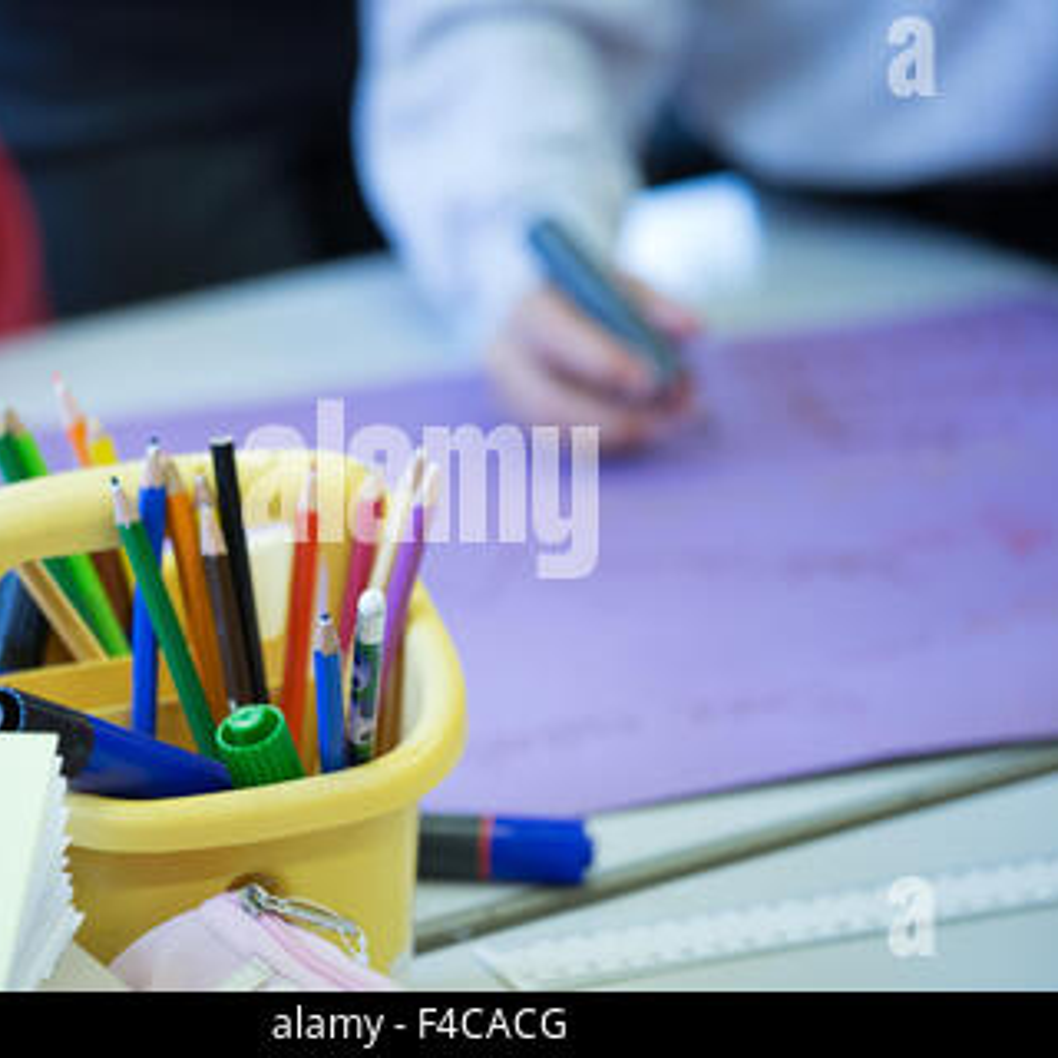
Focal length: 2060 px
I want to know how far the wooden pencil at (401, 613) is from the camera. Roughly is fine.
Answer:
From the lens, the wooden pencil at (401, 613) is about 606 mm away.
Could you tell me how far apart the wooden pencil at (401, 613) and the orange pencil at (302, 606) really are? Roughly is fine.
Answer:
As the crow flies, the wooden pencil at (401, 613) to the orange pencil at (302, 606) is 31 mm.
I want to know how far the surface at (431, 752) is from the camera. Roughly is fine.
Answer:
Relative to the camera, the surface at (431, 752) sits at a depth of 573 mm.
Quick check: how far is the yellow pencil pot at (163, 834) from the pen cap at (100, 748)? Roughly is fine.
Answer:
Taking depth into account, the yellow pencil pot at (163, 834) and the pen cap at (100, 748) are 29 mm apart.
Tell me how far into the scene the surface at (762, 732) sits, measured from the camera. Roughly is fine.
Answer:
The surface at (762, 732) is at a depth of 792 mm.
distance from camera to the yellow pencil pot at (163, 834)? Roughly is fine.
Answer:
From the lens, the yellow pencil pot at (163, 834) is about 549 mm away.
